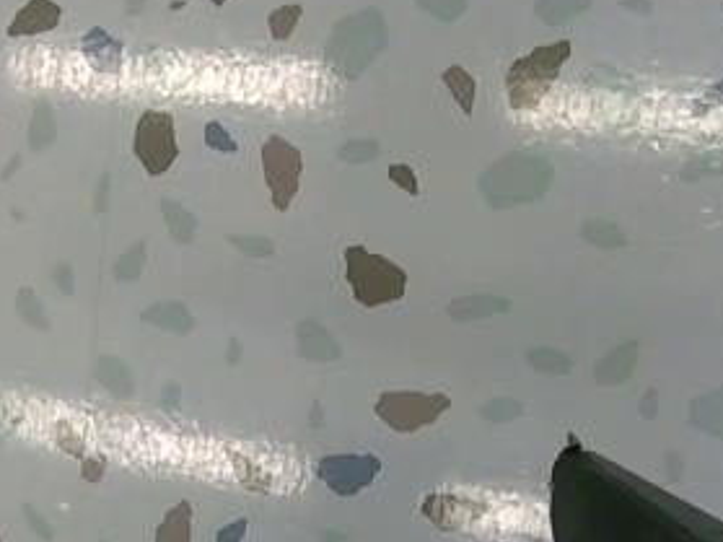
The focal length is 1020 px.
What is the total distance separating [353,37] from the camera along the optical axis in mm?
288

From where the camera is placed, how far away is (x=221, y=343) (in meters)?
0.301

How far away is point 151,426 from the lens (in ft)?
1.008

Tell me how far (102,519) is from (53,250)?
87 mm

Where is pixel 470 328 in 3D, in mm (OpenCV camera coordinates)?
(29, 16, 283)

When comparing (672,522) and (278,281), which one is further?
(278,281)

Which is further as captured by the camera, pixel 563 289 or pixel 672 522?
pixel 563 289

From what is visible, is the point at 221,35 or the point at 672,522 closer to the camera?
the point at 672,522

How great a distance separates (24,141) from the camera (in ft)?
1.034

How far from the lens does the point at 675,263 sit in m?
0.270

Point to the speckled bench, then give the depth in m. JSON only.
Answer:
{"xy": [270, 105], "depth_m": 0.295}

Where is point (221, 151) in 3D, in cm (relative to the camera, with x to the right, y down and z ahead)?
(-4.1, -3.4, 29.9)

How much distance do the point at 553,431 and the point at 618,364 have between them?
2.5 cm

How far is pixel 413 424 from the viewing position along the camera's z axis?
11.32 inches

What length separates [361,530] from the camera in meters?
0.292

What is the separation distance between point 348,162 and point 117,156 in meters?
0.072

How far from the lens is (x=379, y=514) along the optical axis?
29.1 cm

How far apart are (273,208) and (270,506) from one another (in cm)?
8.8
